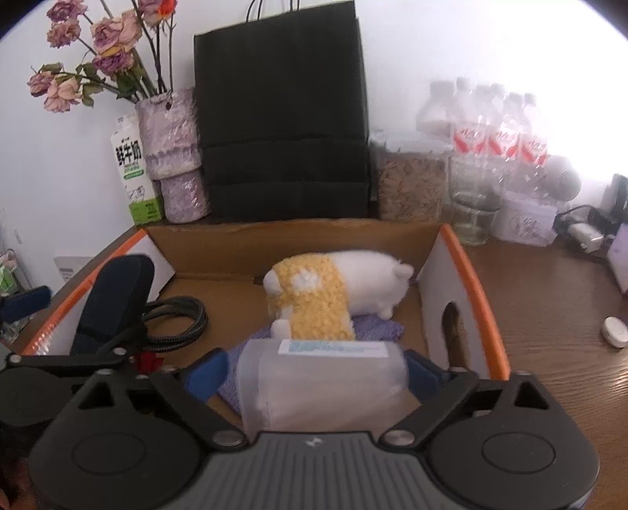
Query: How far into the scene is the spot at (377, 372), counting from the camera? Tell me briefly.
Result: That's 0.133 m.
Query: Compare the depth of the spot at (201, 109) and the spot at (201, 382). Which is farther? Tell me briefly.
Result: It's the spot at (201, 109).
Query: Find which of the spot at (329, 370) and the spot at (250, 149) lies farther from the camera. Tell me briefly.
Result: The spot at (250, 149) is farther.
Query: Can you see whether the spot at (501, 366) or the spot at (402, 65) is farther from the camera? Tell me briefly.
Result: I'd go with the spot at (402, 65).
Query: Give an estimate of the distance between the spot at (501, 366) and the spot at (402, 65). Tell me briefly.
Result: That's roughly 0.464 m.
